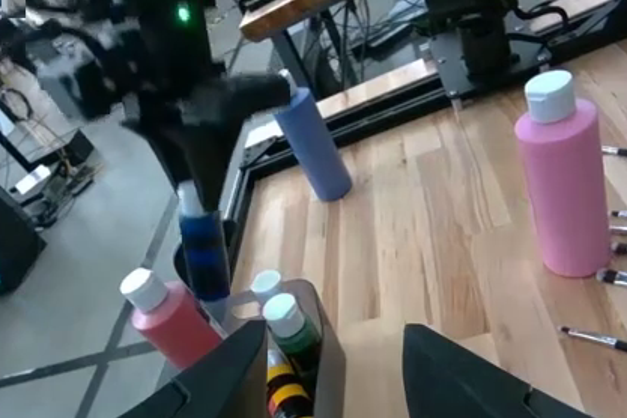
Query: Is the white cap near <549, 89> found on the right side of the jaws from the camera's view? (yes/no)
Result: Yes
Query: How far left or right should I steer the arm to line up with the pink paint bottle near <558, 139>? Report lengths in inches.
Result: 6.2 in to the right
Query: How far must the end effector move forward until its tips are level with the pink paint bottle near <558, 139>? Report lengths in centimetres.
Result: 22.0 cm
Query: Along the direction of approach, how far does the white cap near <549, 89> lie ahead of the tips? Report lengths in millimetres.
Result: 225 mm
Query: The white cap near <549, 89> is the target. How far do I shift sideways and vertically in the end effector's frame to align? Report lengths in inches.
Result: 5.9 in to the right, 2.3 in up
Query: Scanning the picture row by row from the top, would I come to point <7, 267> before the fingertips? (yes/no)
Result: Yes
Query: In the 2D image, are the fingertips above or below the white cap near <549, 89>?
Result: Below
